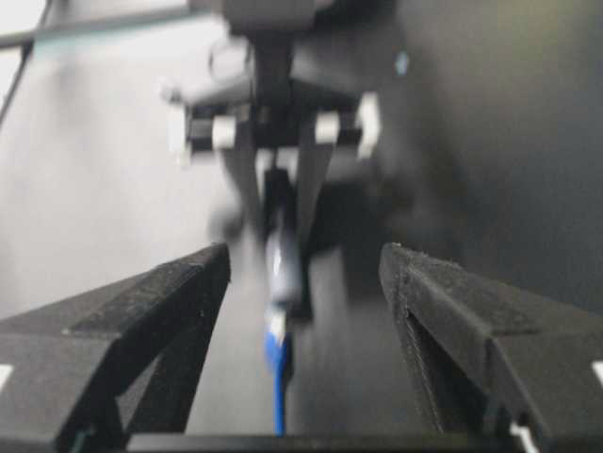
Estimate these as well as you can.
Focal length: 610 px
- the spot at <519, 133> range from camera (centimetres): 48.8
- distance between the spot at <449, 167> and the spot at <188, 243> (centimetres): 20.9
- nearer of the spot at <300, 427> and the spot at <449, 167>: spot at <300, 427>
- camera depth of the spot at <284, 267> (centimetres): 40.3
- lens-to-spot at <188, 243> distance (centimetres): 45.9
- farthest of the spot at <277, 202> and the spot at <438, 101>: spot at <438, 101>
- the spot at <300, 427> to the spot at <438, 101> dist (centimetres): 30.6
